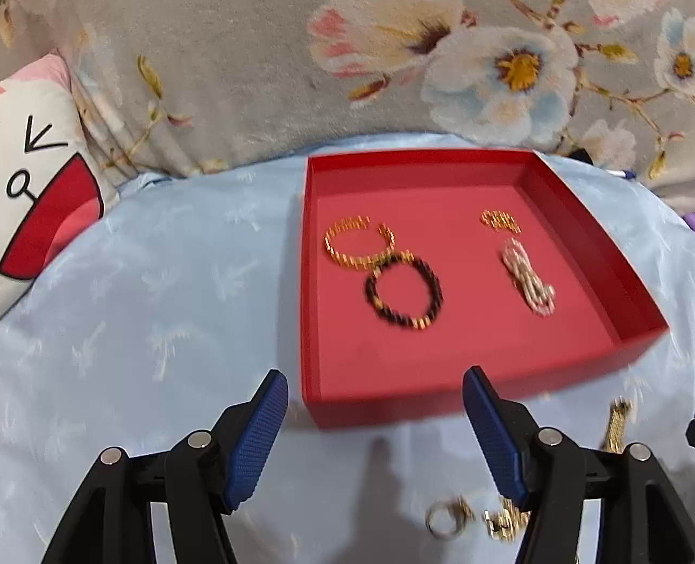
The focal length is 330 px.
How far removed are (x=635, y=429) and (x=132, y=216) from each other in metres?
0.530

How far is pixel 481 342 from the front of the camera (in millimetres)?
212

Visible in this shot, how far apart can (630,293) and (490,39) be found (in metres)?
0.325

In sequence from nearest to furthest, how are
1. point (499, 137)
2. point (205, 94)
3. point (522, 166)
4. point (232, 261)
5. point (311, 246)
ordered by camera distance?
1. point (311, 246)
2. point (232, 261)
3. point (522, 166)
4. point (205, 94)
5. point (499, 137)

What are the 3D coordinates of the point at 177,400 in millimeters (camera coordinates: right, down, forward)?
(-115, 78, 189)

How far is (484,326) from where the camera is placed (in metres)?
0.220

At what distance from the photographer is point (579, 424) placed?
160mm

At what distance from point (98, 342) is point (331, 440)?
21.6 centimetres

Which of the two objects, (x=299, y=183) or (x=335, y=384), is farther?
(x=299, y=183)

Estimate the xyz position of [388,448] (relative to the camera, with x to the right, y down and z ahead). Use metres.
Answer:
(0.022, 0.093, 0.167)

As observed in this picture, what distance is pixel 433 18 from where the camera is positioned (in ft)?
0.921

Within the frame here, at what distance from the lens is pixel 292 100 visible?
0.376 metres

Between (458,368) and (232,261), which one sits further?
(232,261)

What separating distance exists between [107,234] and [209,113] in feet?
0.666

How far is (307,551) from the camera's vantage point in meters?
0.123

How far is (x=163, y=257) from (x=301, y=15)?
0.997 ft

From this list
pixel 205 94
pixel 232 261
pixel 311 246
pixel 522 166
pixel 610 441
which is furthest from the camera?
pixel 205 94

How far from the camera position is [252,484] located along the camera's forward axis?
75 mm

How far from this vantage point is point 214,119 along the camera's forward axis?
0.383 meters

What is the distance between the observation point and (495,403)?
0.087 metres

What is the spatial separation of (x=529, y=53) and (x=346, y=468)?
46.9 cm

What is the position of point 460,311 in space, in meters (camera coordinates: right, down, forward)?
(0.082, 0.021, 0.230)

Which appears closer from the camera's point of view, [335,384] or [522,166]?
[335,384]
